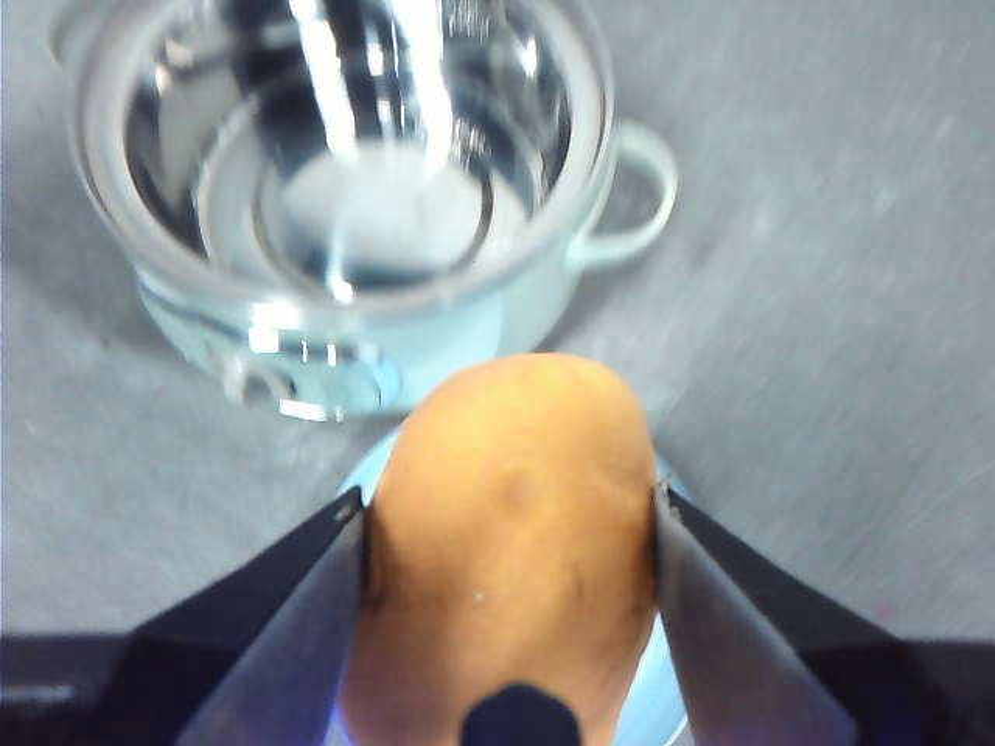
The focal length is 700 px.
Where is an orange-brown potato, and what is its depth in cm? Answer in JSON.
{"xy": [509, 516], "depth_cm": 10.7}
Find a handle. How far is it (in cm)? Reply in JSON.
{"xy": [641, 148], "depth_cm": 32.9}
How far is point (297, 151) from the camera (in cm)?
43.4
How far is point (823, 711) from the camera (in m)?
0.074
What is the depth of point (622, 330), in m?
0.428
